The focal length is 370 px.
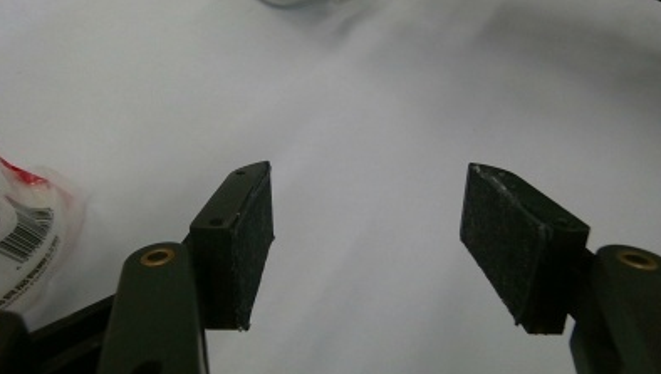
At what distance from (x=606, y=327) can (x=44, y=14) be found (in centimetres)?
34.8

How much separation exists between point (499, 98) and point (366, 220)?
0.491ft

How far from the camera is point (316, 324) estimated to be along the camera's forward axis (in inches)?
7.02

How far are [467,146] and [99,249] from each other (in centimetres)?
22.4

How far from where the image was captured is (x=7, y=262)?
13.6 cm

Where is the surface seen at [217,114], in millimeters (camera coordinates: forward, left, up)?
(231, 72, 46)

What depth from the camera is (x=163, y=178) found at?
0.673 ft

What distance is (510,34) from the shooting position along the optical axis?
30.7 centimetres

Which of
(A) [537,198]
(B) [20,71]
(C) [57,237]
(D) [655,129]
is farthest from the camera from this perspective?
(D) [655,129]

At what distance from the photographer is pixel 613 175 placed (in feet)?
0.815

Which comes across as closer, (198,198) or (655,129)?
(198,198)

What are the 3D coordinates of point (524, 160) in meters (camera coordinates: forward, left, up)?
(0.245, -0.131, 0.018)

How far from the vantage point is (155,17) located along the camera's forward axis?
0.878ft

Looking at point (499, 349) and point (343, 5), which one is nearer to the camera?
point (499, 349)

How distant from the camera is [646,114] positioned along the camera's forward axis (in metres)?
0.280

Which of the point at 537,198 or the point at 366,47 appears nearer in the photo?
the point at 537,198

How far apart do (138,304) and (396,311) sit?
15.1 centimetres

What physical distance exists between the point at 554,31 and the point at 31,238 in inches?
15.43

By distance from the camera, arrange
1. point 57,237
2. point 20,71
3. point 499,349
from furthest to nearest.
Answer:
1. point 20,71
2. point 499,349
3. point 57,237

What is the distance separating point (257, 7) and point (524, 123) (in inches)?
8.74

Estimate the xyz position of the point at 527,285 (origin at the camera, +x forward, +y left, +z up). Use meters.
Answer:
(0.075, -0.041, -0.021)

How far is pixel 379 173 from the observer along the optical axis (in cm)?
22.5

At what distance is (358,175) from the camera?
0.731 feet
